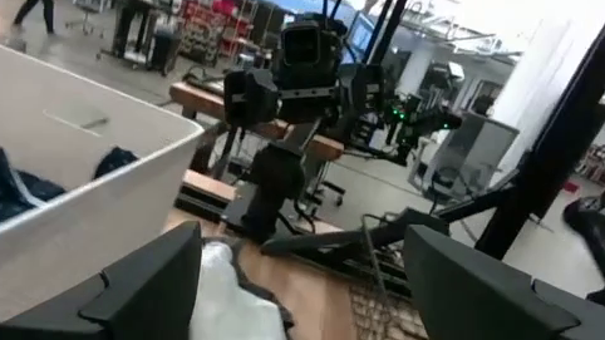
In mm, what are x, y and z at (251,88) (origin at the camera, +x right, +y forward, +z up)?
(-60, 472, 95)

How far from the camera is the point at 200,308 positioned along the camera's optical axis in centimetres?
42.6

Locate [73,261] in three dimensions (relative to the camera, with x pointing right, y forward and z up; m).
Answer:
(-0.136, 0.229, -0.055)

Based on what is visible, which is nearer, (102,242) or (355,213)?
(102,242)

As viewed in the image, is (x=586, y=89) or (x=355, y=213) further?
(x=355, y=213)

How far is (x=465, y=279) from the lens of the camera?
81 millimetres

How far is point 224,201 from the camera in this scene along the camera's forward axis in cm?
76.7

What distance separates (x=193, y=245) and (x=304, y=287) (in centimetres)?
56.4

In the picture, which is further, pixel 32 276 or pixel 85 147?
pixel 85 147

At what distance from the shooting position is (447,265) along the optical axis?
87mm

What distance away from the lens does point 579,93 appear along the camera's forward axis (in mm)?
610

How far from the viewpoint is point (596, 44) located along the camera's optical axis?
0.595 meters

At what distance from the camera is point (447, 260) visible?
0.285 feet

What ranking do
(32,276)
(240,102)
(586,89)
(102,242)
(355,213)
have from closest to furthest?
(32,276) < (102,242) < (240,102) < (586,89) < (355,213)

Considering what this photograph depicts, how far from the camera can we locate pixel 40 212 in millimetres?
175

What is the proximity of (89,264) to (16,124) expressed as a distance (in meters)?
0.280

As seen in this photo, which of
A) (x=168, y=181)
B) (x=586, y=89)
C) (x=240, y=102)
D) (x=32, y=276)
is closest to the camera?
(x=32, y=276)

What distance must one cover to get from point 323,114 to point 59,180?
0.319m

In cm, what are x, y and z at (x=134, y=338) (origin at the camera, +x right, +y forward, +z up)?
(-2.7, 6.4, -2.8)

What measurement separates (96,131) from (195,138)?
0.131 meters

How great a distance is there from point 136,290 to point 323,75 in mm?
465

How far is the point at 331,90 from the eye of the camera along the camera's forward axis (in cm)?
50.1

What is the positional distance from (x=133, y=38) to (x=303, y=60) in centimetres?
519.3
